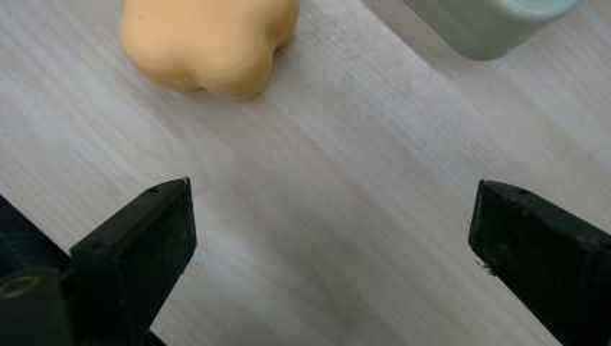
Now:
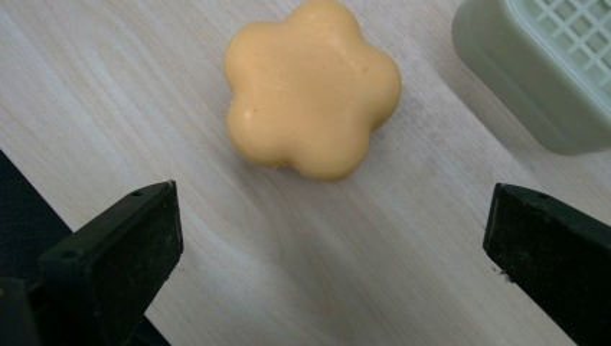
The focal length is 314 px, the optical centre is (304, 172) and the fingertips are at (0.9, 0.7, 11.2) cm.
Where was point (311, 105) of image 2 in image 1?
[198, 6]
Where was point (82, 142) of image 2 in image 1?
out of view
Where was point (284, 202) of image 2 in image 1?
[204, 130]
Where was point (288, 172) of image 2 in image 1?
[203, 97]
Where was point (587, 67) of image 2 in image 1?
out of view
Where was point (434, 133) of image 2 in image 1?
[349, 48]
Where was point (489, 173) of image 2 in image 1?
[407, 84]
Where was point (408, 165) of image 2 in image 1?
[326, 82]
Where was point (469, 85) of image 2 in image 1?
out of view
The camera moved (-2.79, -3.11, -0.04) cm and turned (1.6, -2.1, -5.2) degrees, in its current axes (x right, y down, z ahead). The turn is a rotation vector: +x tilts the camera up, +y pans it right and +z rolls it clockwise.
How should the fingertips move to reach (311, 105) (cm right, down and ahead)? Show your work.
Same point in image 1: (198, 6)
Lens distortion: small
Without the rotation = (198, 6) rotated by (-1.6, 2.1, 5.2) degrees = (227, 11)
Disparity in y = 11 - 105 = -94 px
Pixels from centre = 11 - 172 = -161 px
Depth = (focal length * move down - pixels from centre * move ahead) / disparity = (314 * (-3.11) - (-161) * (-0.04)) / (-94) = (-976.54 - 6.44) / (-94) = -982.98 / (-94) = 10.5 cm
Right of the camera = (x - centre x) * depth / focal length = (311 - 304) * 10.5 / 314 = 0.2 cm
Down from the camera = (y - centre y) * depth / focal length = (105 - 172) * 10.5 / 314 = -2.2 cm
Offset = (right, down, depth) - fingertips = (0.2, -2.2, 10.5) - (0.9, 0.7, 11.2) = (-0.7, -2.9, -0.7) cm
Between the fingers? no
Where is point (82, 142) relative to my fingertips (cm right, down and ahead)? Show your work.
Same point in image 1: out of view, so can't triangulate
Estimated depth ≈ 14.0 cm
Right of the camera = (x - centre x) * depth / focal length = (82 - 304) * 14.0 / 314 = -9.9 cm
Down from the camera = (y - centre y) * depth / focal length = (142 - 172) * 14.0 / 314 = -1.3 cm
Offset = (right, down, depth) - fingertips = (-9.9, -1.3, 14.0) - (0.9, 0.7, 11.2) = (-10.8, -2.0, 2.8) cm
Between the fingers? no
